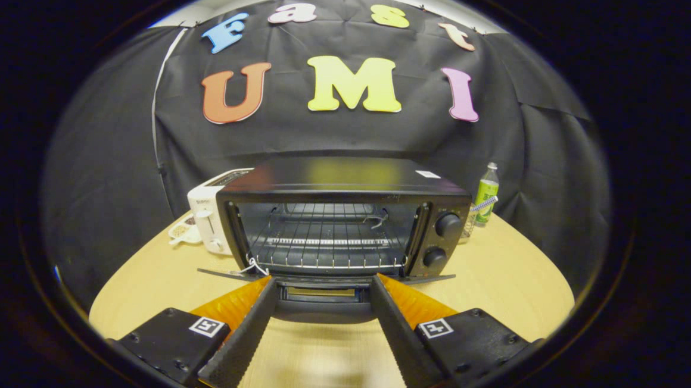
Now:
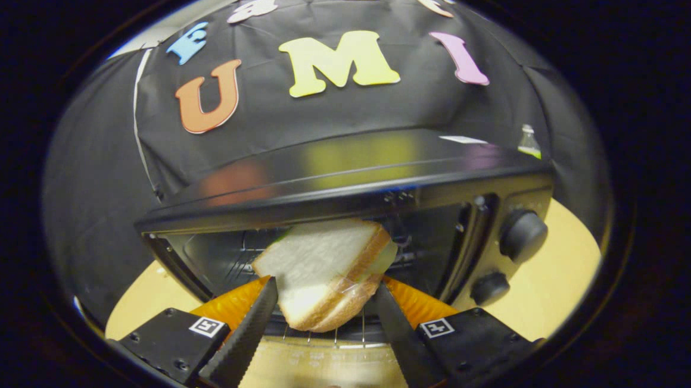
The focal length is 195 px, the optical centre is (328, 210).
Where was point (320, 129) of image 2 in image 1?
[326, 141]
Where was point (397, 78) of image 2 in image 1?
[398, 108]
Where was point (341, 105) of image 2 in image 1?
[347, 124]
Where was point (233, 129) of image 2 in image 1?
[250, 126]
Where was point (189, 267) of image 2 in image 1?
[243, 229]
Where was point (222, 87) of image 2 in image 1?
[249, 86]
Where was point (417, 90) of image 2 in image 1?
[412, 121]
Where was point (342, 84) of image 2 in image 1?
[352, 106]
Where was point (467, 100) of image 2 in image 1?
[454, 134]
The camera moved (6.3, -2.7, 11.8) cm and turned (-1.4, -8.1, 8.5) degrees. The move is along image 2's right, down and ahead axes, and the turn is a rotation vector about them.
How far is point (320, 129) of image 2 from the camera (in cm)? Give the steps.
In image 1: (326, 141)
Lens distortion: too large to triangulate
Depth ~ 50.9 cm
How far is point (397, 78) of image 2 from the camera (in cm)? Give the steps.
In image 1: (398, 108)
Lens distortion: too large to triangulate
Depth ~ 42.3 cm
